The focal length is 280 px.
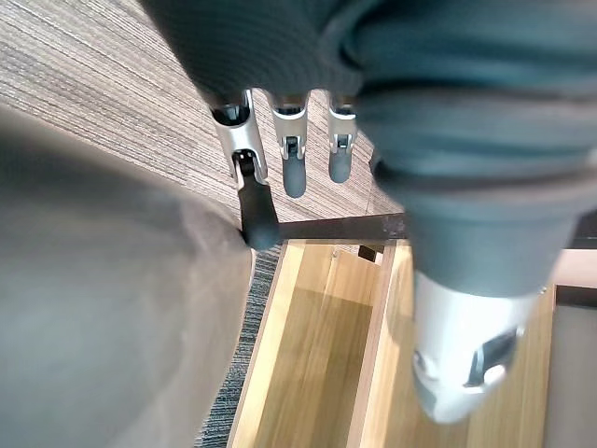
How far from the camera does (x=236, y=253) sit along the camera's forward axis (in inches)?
4.43

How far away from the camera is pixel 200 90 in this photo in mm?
80

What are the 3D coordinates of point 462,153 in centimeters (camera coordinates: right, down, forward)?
(2.3, -1.2, 4.2)

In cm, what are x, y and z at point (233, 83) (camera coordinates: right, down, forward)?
(-1.9, -3.8, 7.1)

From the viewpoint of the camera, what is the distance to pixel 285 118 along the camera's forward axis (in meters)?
0.13

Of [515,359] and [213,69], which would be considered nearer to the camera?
[213,69]

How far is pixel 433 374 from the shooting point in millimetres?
64

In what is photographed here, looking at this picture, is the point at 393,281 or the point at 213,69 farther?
the point at 393,281

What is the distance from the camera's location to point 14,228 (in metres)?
0.07

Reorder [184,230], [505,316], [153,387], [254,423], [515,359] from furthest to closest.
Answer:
[254,423]
[515,359]
[184,230]
[153,387]
[505,316]

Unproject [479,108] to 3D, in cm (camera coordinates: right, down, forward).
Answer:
(2.4, -1.7, 3.8)

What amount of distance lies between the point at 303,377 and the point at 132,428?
33.3 centimetres

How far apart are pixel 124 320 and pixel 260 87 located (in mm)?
71

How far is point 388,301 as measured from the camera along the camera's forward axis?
0.23 metres

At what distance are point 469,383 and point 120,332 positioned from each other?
0.278 feet

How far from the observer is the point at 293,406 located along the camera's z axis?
360 mm

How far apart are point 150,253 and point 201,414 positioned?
0.182ft

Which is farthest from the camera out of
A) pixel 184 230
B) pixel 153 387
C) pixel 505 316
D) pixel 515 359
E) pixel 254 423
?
pixel 254 423

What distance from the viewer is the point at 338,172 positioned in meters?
0.17

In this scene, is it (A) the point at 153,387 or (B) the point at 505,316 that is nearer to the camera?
(B) the point at 505,316

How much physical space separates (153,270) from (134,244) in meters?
0.01

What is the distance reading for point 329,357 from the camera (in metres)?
0.39

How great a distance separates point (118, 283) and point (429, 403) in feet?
0.28
